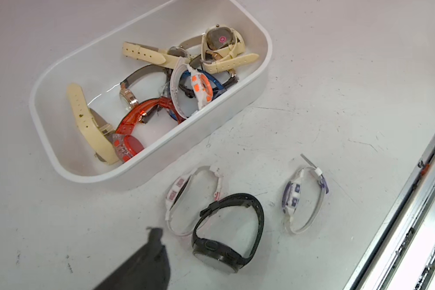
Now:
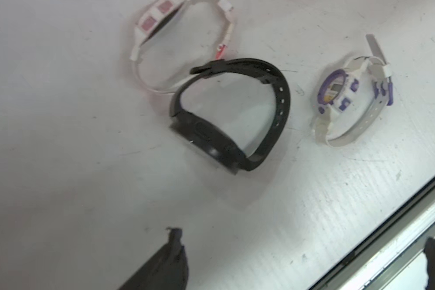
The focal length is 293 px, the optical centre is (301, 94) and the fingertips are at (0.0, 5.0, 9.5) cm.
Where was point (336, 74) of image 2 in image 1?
[288, 185]
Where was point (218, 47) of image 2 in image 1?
[214, 194]
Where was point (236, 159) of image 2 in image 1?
[234, 258]
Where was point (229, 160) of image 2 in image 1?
[230, 260]
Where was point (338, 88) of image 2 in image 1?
[289, 193]
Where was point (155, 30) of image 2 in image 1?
[177, 198]
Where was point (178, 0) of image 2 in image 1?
[187, 176]
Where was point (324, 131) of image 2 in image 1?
[289, 224]
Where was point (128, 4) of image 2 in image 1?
[159, 188]
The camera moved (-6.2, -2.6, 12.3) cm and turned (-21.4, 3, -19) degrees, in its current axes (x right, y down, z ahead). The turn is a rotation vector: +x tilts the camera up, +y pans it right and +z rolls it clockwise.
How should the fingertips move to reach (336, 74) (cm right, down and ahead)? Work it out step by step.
Match in image 1: (288, 185)
Lens distortion: small
Corrected for the turn = (288, 185) rotated by (21.4, -3, 19) degrees = (263, 64)
Shift in x = 263 - 336 = -73 px
Pixels from centre = 263 - 301 = -38 px
Depth = (focal length · move right - pixels from centre · move ahead) / shift = (293 · (-6.2) - (-38) · 12.3) / (-73) = (-1816.6 - (-467.4)) / (-73) = -1349.2 / (-73) = 18.5 cm
Right of the camera = (x - centre x) · depth / focal length = (336 - 301) · 18.5 / 293 = 2.2 cm
Down from the camera = (y - centre y) · depth / focal length = (74 - 94) · 18.5 / 293 = -1.3 cm
From the fingertips = (right, down, depth) - fingertips = (2.2, -1.3, 18.5) - (0.0, 5.0, 9.5) = (2.2, -6.3, 9.0) cm
Would the fingertips close on that exact spot? no
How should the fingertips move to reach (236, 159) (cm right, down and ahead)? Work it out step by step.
Match in image 1: (234, 258)
Lens distortion: small, but non-square pixels can throw off triangulation
Depth by eye ≈ 15.3 cm
Right of the camera ≈ -3.4 cm
Down from the camera ≈ 3.2 cm
From the fingertips = (right, down, depth) - fingertips = (-3.4, 3.2, 15.3) - (0.0, 5.0, 9.5) = (-3.4, -1.8, 5.8) cm
Would the fingertips close on that exact spot? no
